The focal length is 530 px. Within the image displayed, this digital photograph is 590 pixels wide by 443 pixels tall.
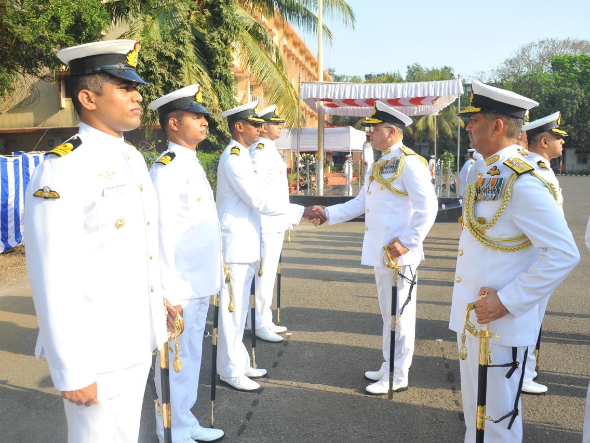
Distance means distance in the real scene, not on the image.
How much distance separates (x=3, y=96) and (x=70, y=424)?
13.8 meters

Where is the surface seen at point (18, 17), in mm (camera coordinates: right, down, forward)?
(-5129, -3780, 9824)

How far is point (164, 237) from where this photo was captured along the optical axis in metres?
3.30

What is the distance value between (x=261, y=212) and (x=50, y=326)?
2379 mm

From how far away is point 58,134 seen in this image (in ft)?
82.3

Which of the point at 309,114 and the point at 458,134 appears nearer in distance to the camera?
the point at 458,134

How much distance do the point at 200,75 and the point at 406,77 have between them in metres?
49.2

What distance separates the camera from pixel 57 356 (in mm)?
1993

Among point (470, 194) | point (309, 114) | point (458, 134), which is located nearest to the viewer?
point (470, 194)

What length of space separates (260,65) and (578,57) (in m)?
48.3

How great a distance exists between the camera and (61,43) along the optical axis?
10.8 metres

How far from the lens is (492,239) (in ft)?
8.68

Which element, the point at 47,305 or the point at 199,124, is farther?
the point at 199,124

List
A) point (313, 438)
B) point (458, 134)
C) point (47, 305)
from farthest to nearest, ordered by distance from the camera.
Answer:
point (458, 134), point (313, 438), point (47, 305)

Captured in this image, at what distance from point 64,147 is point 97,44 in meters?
0.44

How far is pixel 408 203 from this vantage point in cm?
434

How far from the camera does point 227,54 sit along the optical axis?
626 inches

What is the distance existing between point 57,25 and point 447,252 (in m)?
8.79

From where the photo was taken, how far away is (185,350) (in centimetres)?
347

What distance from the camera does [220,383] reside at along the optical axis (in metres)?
4.36

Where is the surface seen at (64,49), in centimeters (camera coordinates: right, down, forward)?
(-98, -73, 225)

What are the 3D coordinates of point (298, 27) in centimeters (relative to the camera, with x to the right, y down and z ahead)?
(13, -652, 1788)

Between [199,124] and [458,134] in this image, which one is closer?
[199,124]
